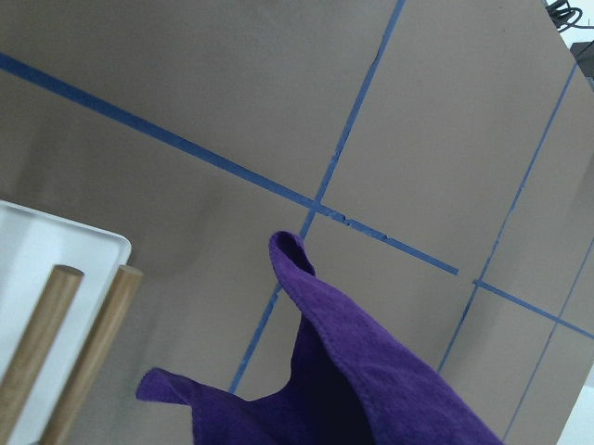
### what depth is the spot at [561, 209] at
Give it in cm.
83.4

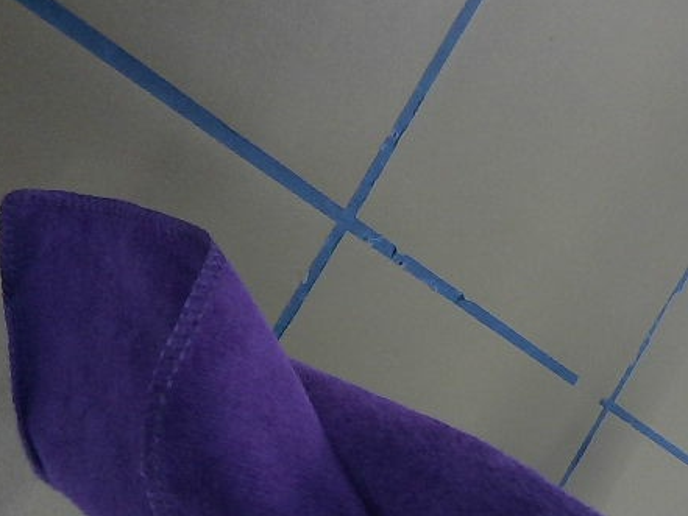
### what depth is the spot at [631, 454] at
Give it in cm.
76.0

